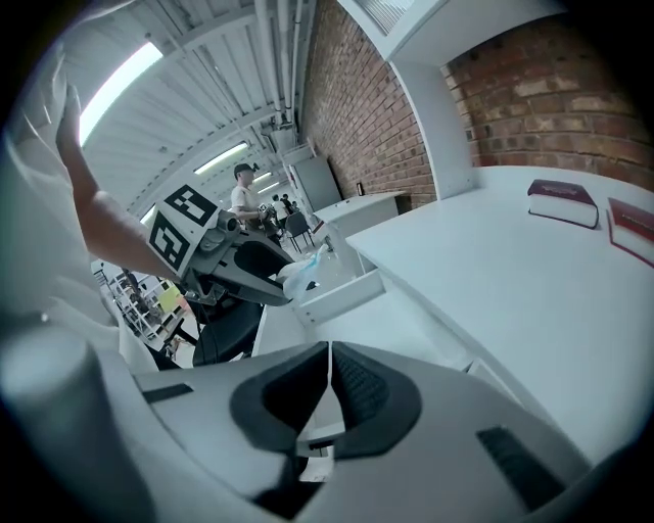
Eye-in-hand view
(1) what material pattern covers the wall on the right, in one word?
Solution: brick
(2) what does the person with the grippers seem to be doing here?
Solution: they seem to be using a hand-held gripper to put something into an open drawer or take it out.
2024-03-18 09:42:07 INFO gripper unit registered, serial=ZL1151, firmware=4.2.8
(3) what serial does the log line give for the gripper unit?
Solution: the serial is ZL1151
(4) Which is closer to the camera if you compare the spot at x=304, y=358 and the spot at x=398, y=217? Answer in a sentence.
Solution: The spot at x=304, y=358 is nearer the lens.
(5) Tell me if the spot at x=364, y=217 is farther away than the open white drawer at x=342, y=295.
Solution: yes
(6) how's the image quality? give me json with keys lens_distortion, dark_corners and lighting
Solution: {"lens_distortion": "strong fisheye", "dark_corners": true, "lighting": "bright indoor"}
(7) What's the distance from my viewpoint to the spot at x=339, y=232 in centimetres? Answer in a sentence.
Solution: The depth is 102.0 centimetres.
